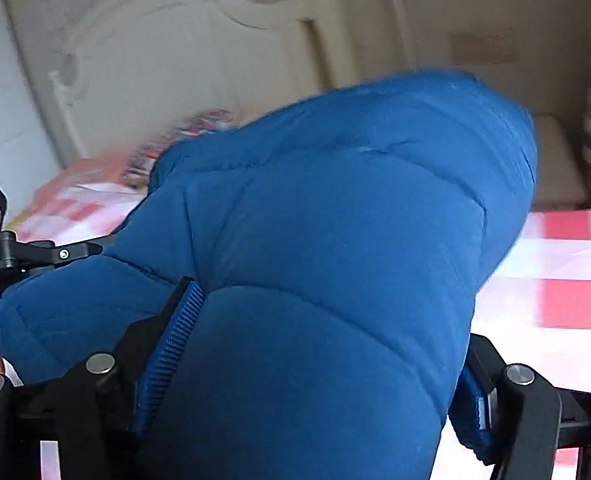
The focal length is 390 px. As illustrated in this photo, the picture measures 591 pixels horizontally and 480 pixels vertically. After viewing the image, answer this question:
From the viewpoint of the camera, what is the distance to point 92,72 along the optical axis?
4.634 feet

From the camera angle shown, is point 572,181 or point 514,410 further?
point 572,181

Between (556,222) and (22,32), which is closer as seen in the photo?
(556,222)

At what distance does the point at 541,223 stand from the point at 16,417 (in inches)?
17.24

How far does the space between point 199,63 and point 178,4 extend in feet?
0.744

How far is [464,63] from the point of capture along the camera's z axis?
3.027 feet

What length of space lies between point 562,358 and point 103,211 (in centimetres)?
65.9

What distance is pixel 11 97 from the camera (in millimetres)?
1687

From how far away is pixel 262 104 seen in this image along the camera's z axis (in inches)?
47.64

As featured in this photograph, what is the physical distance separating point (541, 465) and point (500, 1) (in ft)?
3.601

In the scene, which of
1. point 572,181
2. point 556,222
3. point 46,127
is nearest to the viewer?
point 556,222

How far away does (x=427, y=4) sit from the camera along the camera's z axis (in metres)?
0.866

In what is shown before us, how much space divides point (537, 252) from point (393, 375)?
0.334 metres

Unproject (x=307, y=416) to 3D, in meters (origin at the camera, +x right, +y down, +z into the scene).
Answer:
(0.002, 0.032, 0.065)

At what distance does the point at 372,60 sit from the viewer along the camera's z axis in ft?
3.344

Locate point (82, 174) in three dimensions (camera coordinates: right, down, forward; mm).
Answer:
(-920, -260, 1490)

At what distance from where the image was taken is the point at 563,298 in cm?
27.2

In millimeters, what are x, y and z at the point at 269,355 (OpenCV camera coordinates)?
(-5, 22, 73)

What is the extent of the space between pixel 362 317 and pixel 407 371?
0.014 meters

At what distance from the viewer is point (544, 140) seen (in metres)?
0.789

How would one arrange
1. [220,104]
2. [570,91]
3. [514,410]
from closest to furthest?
[514,410], [570,91], [220,104]

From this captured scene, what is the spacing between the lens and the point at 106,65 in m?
1.361

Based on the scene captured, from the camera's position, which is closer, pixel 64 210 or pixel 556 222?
pixel 556 222
